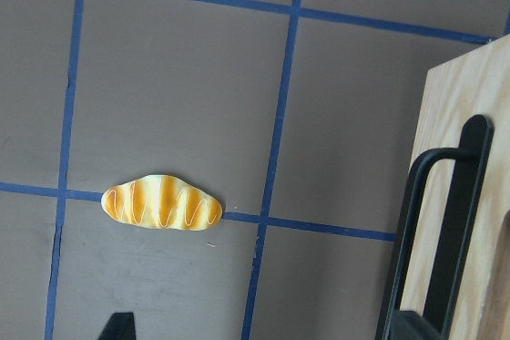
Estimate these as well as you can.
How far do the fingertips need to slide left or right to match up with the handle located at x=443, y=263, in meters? 0.121 m to the right, approximately.
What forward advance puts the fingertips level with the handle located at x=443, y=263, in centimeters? 11.4 cm ahead.
